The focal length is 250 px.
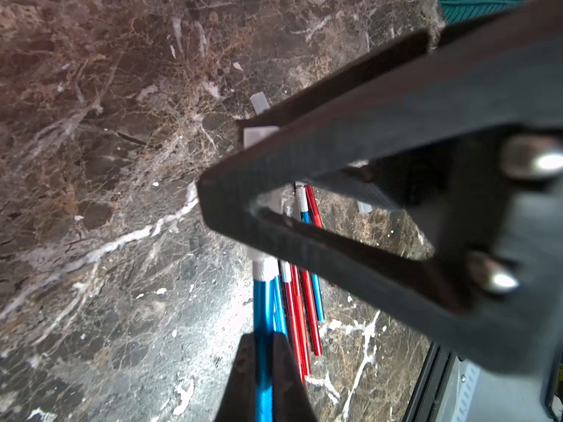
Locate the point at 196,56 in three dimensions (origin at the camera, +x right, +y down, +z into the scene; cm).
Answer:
(-6.4, -10.8, 17.8)

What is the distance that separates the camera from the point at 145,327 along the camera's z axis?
15.7 centimetres

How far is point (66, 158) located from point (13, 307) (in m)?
0.080

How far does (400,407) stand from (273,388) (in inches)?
12.36

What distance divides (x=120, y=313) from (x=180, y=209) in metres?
0.071

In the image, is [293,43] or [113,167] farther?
[293,43]

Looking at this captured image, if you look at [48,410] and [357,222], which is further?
[357,222]

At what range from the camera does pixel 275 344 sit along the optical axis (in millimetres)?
87

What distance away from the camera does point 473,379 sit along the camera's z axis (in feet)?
1.275

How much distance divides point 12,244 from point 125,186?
61mm

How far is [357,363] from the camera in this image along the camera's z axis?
0.263 metres

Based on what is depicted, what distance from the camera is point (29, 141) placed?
4.95 inches

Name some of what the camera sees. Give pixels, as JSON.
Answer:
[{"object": "blue carving knife", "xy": [264, 309]}]

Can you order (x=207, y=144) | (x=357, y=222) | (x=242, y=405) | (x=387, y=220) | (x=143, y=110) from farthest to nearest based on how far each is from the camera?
(x=387, y=220), (x=357, y=222), (x=207, y=144), (x=143, y=110), (x=242, y=405)

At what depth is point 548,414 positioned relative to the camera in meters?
0.566

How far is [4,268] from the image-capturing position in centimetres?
12.0

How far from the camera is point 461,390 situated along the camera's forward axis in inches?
14.45

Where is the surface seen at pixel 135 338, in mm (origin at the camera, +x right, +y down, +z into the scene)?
(-94, 76, 153)
